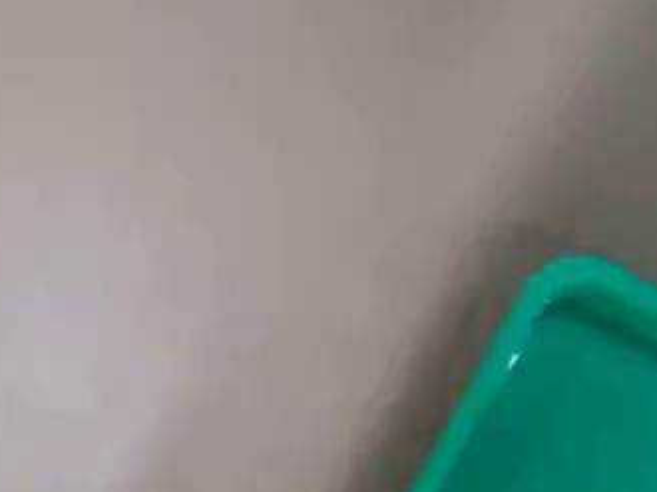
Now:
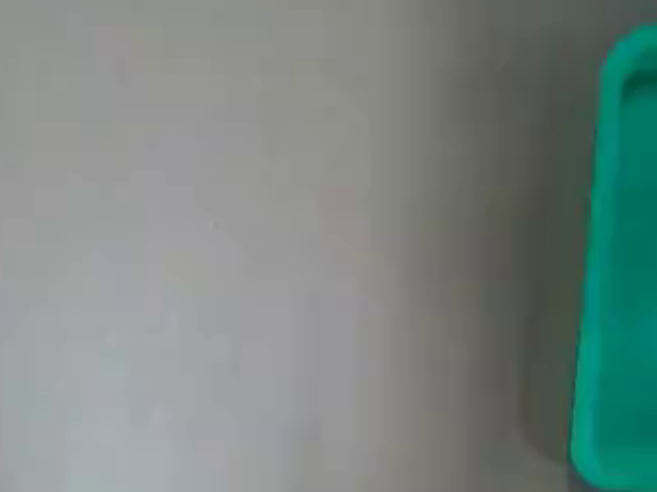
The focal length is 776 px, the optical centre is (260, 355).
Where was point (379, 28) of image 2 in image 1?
[317, 124]
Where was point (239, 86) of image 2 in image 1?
[140, 114]
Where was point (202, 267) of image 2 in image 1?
[16, 290]
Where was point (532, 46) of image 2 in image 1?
[470, 220]
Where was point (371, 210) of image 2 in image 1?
[224, 313]
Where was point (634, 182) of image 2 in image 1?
[514, 410]
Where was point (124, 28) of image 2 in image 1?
out of view
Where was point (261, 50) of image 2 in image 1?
[181, 87]
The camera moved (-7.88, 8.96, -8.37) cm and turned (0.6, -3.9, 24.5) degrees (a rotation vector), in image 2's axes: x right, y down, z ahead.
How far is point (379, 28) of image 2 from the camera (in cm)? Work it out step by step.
Same point in image 1: (317, 124)
Lens distortion: small
Without the rotation = (317, 124) rotated by (-0.6, 3.9, -24.5) degrees = (269, 118)
Shift in x = 269 − 379 = -110 px
Pixels from centre = 269 − 260 = 9 px
Depth = (focal length × move right − pixels from centre × move ahead) ÷ shift = (776 × (-7.88) − 9 × (-8.37)) ÷ (-110) = (-6114.88 − (-75.33)) ÷ (-110) = -6039.55 ÷ (-110) = 54.9 cm
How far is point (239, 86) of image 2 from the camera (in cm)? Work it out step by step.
Same point in image 1: (140, 114)
Lens distortion: small
Without the rotation = (140, 114) rotated by (-0.6, 3.9, -24.5) degrees = (107, 185)
Shift in x = 107 − 239 = -132 px
Pixels from centre = 107 − 260 = -153 px
Depth = (focal length × move right − pixels from centre × move ahead) ÷ shift = (776 × (-7.88) − (-153) × (-8.37)) ÷ (-132) = (-6114.88 − 1280.61) ÷ (-132) = -7395.49 ÷ (-132) = 56.0 cm
